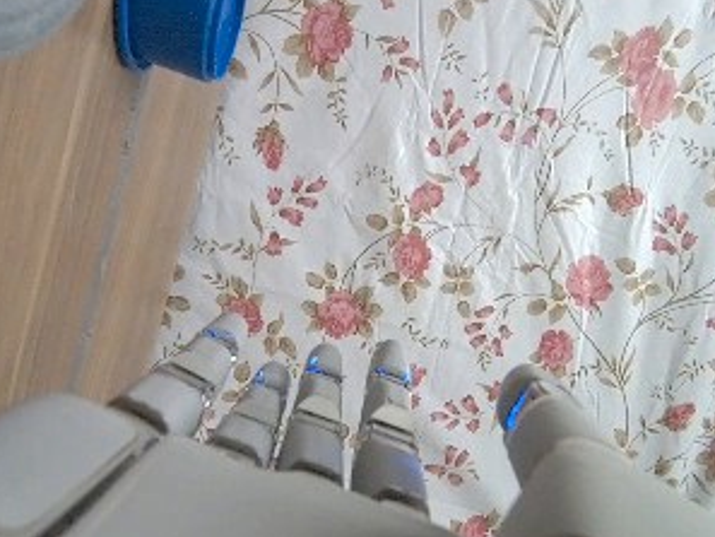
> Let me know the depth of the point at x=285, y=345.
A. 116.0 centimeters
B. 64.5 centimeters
B.
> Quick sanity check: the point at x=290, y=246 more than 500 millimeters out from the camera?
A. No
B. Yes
B.
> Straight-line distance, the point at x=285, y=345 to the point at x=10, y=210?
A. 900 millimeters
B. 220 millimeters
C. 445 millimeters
C.
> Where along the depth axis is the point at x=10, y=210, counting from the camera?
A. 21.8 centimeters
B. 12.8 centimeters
A.
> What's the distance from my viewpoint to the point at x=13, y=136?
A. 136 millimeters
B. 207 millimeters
B.
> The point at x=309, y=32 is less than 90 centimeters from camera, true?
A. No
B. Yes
B.
